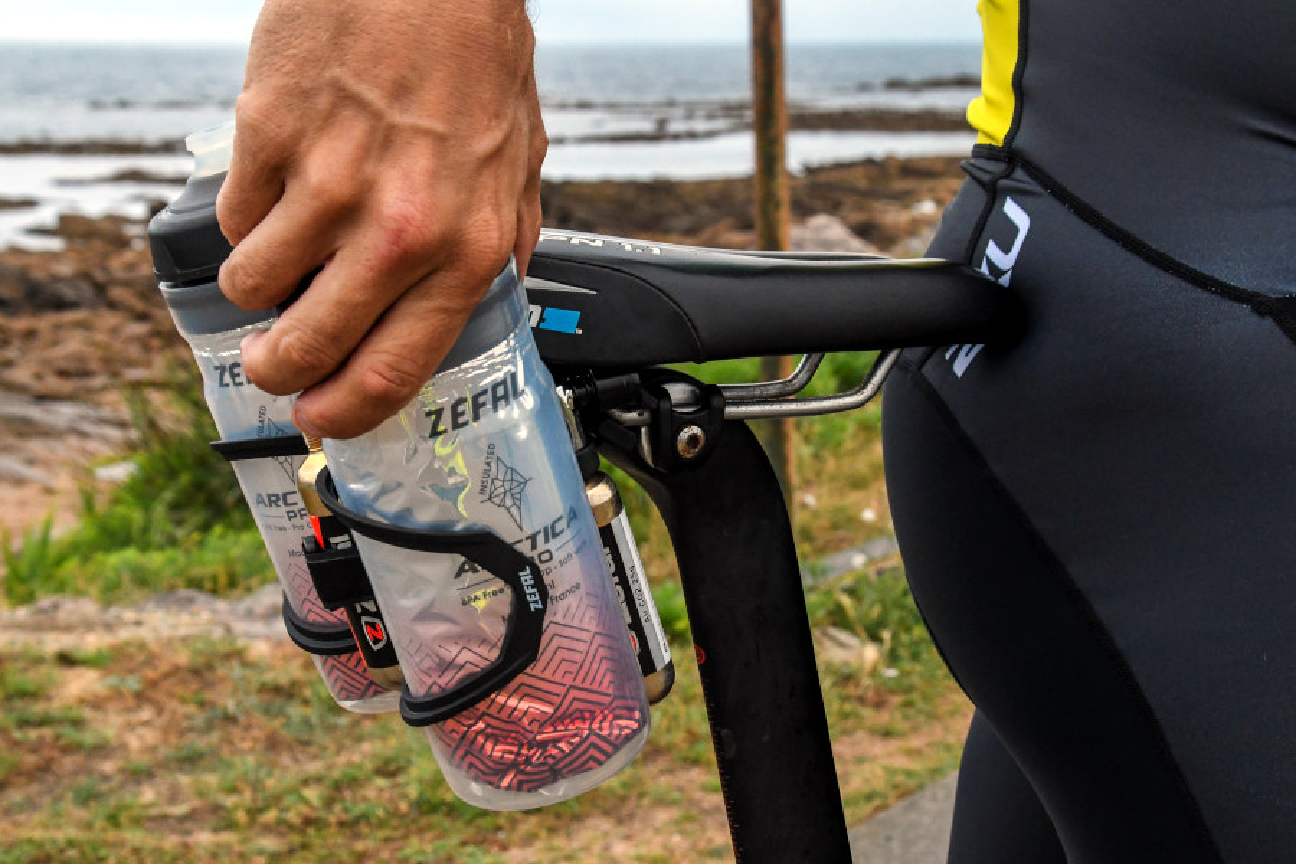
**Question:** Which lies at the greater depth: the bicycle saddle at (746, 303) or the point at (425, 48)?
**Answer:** The bicycle saddle at (746, 303).

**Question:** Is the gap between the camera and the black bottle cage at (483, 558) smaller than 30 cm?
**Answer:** No.

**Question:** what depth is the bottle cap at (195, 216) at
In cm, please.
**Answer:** 60.0 cm.

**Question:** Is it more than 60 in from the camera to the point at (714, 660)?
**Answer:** No.

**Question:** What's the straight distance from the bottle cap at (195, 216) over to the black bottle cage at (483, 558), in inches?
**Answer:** 5.8 in.

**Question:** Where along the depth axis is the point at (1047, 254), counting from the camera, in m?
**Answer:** 0.675 m.

